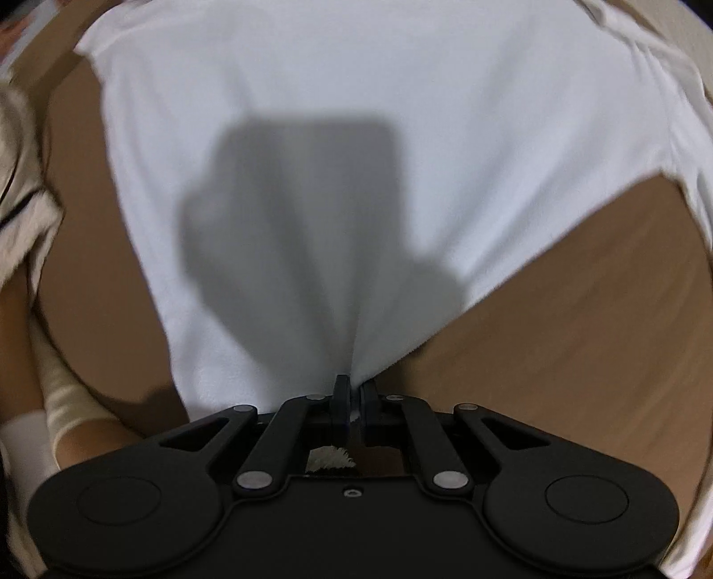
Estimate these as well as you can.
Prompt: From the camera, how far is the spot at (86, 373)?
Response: 157 millimeters

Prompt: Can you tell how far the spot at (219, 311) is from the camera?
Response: 141 millimeters

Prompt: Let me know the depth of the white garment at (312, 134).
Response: 129 millimeters

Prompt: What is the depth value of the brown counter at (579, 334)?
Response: 144 millimeters

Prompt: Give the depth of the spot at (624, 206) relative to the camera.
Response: 143 millimeters

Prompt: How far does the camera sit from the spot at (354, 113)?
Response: 127 millimeters

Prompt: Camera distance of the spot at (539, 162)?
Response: 127 millimeters

